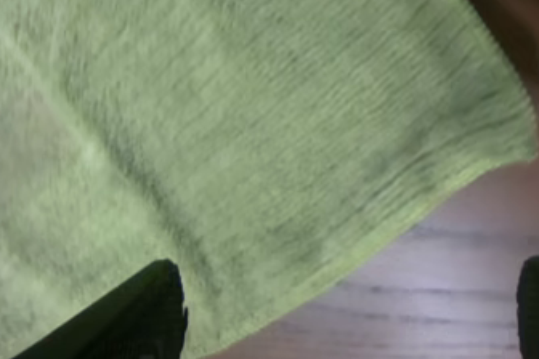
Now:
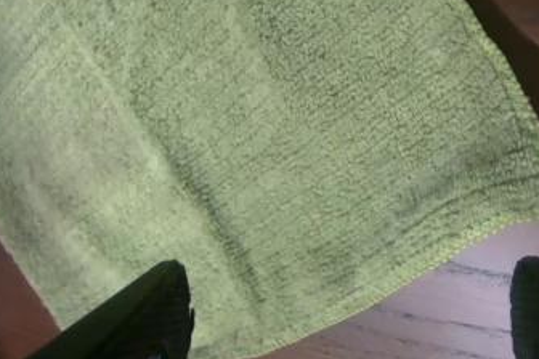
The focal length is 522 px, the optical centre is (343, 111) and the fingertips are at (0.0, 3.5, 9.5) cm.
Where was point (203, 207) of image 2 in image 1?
[149, 194]
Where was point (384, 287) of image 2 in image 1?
[355, 256]
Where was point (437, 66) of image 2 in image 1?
[401, 22]
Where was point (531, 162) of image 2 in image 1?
[507, 105]
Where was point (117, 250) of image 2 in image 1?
[45, 256]
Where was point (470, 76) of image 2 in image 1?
[437, 29]
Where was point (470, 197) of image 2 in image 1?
[447, 147]
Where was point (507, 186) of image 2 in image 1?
[484, 131]
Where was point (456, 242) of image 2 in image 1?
[433, 196]
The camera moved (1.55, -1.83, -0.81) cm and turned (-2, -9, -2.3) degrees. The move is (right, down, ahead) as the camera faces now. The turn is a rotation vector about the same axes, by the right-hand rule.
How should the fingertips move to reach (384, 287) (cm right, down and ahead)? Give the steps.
In image 1: (355, 256)
Lens distortion: small
Corrected for the turn = (355, 256) rotated by (2, 9, 2.3) degrees = (432, 241)
Shift in x = 432 - 384 = 48 px
Pixels from centre = 432 - 343 = 89 px
Depth = (focal length * move right - pixels from centre * move ahead) / shift = (522 * 1.55 - 89 * (-0.81)) / 48 = (809.1 - (-72.09)) / 48 = 881.19 / 48 = 18.4 cm
Right of the camera = (x - centre x) * depth / focal length = (384 - 343) * 18.4 / 522 = 1.4 cm
Down from the camera = (y - centre y) * depth / focal length = (287 - 111) * 18.4 / 522 = 6.2 cm
From the fingertips = (right, down, depth) - fingertips = (1.4, 6.2, 18.4) - (0.0, 3.5, 9.5) = (1.4, 2.7, 8.9) cm
Would closing now pinch that exact spot? no
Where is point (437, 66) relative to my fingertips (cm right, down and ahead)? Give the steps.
In image 1: (401, 22)
Lens distortion: small
Corrected for the turn = (401, 22) rotated by (2, 9, 2.3) degrees = (491, 4)
Shift in y = 4 - 66 = -62 px
Pixels from centre = 4 - 111 = -107 px
Depth = (focal length * move down - pixels from centre * move ahead) / shift = (522 * (-1.83) - (-107) * (-0.81)) / (-62) = (-955.26 - 86.67) / (-62) = -1041.93 / (-62) = 16.8 cm
Right of the camera = (x - centre x) * depth / focal length = (437 - 343) * 16.8 / 522 = 3.0 cm
Down from the camera = (y - centre y) * depth / focal length = (66 - 111) * 16.8 / 522 = -1.4 cm
From the fingertips = (right, down, depth) - fingertips = (3.0, -1.4, 16.8) - (0.0, 3.5, 9.5) = (3.0, -4.9, 7.3) cm
Would closing now pinch that exact spot? no
